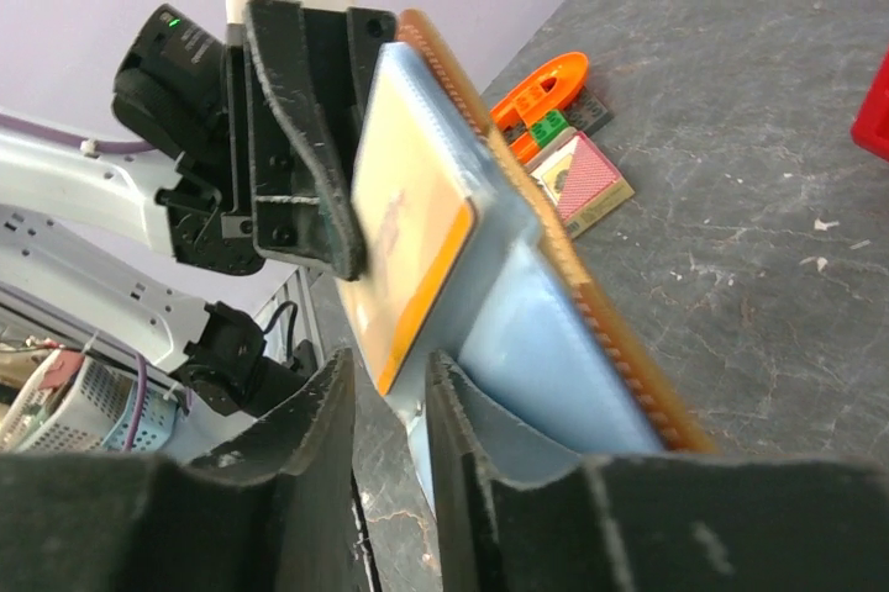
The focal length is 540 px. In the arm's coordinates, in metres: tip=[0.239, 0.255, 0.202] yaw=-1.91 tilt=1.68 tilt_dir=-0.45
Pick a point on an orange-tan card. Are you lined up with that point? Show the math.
Orange-tan card: pixel (413, 247)
Spot straight below the gripper: (396, 361)
Gap right in the image ≈ 0.025 m
Gap up in the image ≈ 0.011 m
Image right, in the arm's axes = (cos(yaw), sin(yaw)) = (cos(-1.91), sin(-1.91)) = (-0.333, -0.943)
Image up, in the arm's axes = (-sin(yaw), cos(yaw)) = (0.943, -0.333)
Move = gap right × image right + gap up × image up = 0.025 × (-0.333, -0.943) + 0.011 × (0.943, -0.333) = (0.002, -0.027) m
Target = tip + move = (0.239, 0.255) + (0.002, -0.027) = (0.241, 0.228) m
Length of the move = √(0.002² + (-0.027)²) = 0.027 m
Lined up (within 0.02 m)? 0.027 ≥ 0.02, so no
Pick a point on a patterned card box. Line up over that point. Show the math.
Patterned card box: pixel (582, 179)
Spot straight below the gripper: (396, 361)
Gap right in the image ≈ 0.039 m
Gap up in the image ≈ 0.276 m
Image right, in the arm's axes = (cos(yaw), sin(yaw)) = (cos(-1.91), sin(-1.91)) = (-0.333, -0.943)
Image up, in the arm's axes = (-sin(yaw), cos(yaw)) = (0.943, -0.333)
Move = gap right × image right + gap up × image up = 0.039 × (-0.333, -0.943) + 0.276 × (0.943, -0.333) = (0.247, -0.129) m
Target = tip + move = (0.239, 0.255) + (0.247, -0.129) = (0.486, 0.126) m
Length of the move = √(0.247² + (-0.129)²) = 0.279 m
Lined up before moving (within 0.02 m)? 0.279 ≥ 0.02, so no
